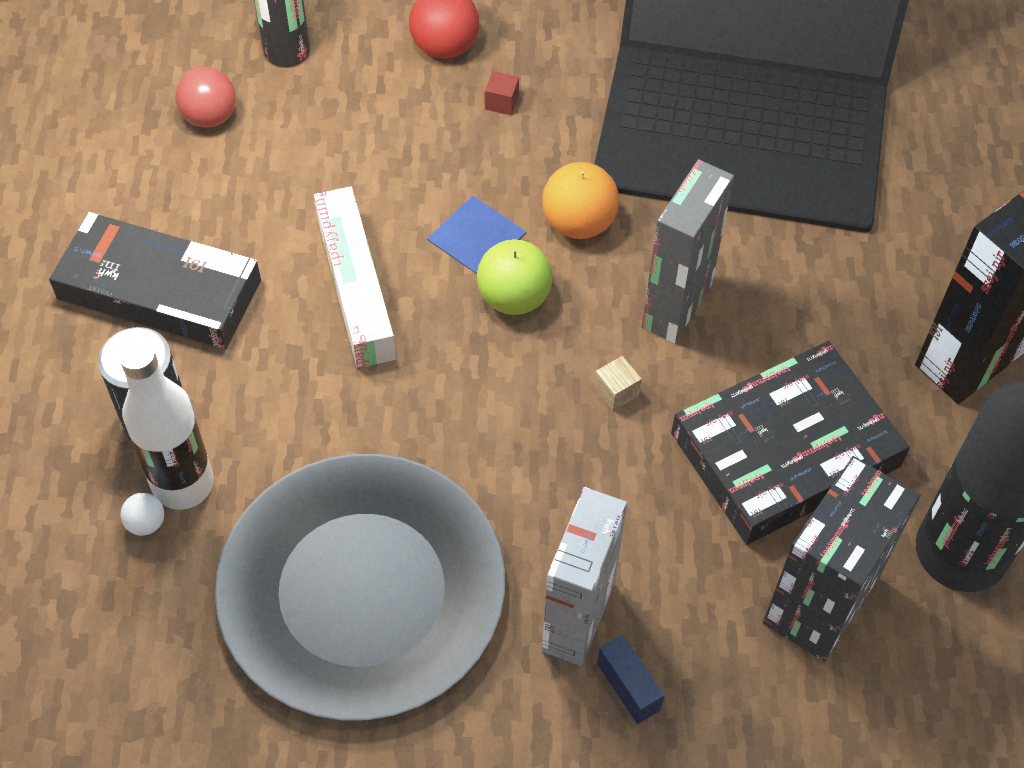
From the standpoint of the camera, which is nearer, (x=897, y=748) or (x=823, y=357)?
(x=897, y=748)

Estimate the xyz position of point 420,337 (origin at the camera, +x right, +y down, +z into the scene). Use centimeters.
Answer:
(-9.3, -4.7, 162.2)

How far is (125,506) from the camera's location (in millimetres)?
1481

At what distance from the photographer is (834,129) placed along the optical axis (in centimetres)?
175.1

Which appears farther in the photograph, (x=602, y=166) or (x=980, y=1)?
(x=980, y=1)

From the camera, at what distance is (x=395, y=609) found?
1464mm

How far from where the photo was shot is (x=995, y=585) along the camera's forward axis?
58.55 inches

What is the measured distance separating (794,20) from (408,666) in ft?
2.735

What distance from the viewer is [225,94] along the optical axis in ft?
5.642

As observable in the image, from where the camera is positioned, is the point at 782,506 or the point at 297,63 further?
the point at 297,63

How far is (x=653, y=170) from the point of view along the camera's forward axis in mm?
1721

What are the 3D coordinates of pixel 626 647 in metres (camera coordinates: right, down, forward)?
(0.101, 0.233, 1.410)

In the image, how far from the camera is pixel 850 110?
1.767 metres

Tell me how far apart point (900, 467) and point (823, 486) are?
0.342 ft

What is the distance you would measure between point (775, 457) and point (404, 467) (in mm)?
352

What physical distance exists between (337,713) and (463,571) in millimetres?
177

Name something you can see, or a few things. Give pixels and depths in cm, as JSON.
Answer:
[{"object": "block", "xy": [630, 679], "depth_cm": 139.5}, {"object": "cube", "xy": [617, 383], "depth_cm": 155.9}]

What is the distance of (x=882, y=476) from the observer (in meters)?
1.353
